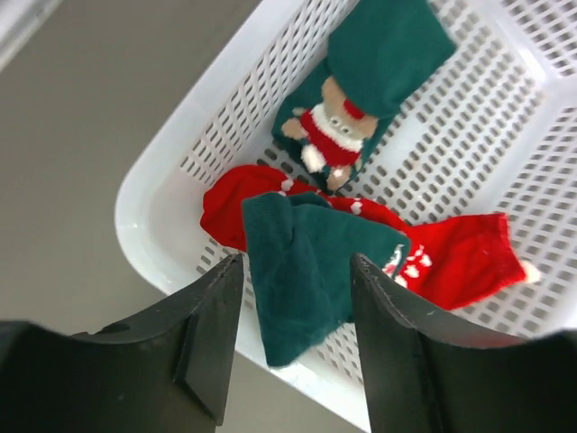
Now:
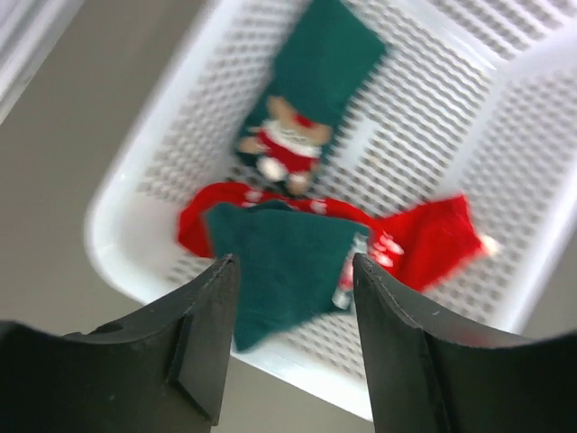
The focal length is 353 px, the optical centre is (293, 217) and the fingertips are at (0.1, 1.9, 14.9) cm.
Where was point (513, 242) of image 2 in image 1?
[555, 271]
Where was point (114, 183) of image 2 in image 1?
[149, 152]
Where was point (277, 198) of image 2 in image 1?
[313, 191]
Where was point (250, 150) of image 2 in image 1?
[289, 133]
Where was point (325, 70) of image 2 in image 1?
[386, 58]
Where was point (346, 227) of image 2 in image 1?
[380, 232]
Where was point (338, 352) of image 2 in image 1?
[357, 364]
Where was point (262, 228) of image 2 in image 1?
[302, 224]
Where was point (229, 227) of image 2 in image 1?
[272, 219]
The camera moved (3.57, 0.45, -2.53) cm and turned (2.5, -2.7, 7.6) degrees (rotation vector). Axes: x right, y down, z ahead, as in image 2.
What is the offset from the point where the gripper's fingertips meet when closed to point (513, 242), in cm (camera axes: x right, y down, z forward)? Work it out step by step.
In image 1: (555, 271)
Lens distortion: small
Corrected for the turn = (555, 271) rotated by (-2.5, 2.7, -7.6) degrees = (590, 251)
Parallax in x = 590 - 513 = 77 px
Pixels from centre = 590 - 293 = 297 px
Depth = (focal length * move right - pixels from centre * move ahead) / parallax = (353 * 3.57 - 297 * (-2.53)) / 77 = (1260.21 - (-751.41)) / 77 = 2011.62 / 77 = 26.1 cm
Right of the camera ≈ 16.5 cm
Down from the camera ≈ 1.9 cm
From the fingertips = (right, down, depth) - fingertips = (16.5, 1.9, 26.1) - (0.1, 1.9, 14.9) = (16.4, 0.0, 11.2) cm
Between the fingers? no
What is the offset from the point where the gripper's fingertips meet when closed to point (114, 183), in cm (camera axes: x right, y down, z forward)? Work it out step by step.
In image 1: (149, 152)
Lens distortion: small
Corrected for the turn = (149, 152) rotated by (-2.5, 2.7, -7.6) degrees = (163, 187)
Parallax in x = 163 - 114 = 49 px
Pixels from centre = 163 - 293 = -130 px
Depth = (focal length * move right - pixels from centre * move ahead) / parallax = (353 * 3.57 - (-130) * (-2.53)) / 49 = (1260.21 - 328.9) / 49 = 931.31 / 49 = 19.0 cm
Right of the camera = (x - centre x) * depth / focal length = (114 - 293) * 19.0 / 353 = -9.6 cm
Down from the camera = (y - centre y) * depth / focal length = (183 - 217) * 19.0 / 353 = -1.8 cm
From the fingertips = (right, down, depth) - fingertips = (-9.6, -1.8, 19.0) - (0.1, 1.9, 14.9) = (-9.7, -3.7, 4.1) cm
Between the fingers? no
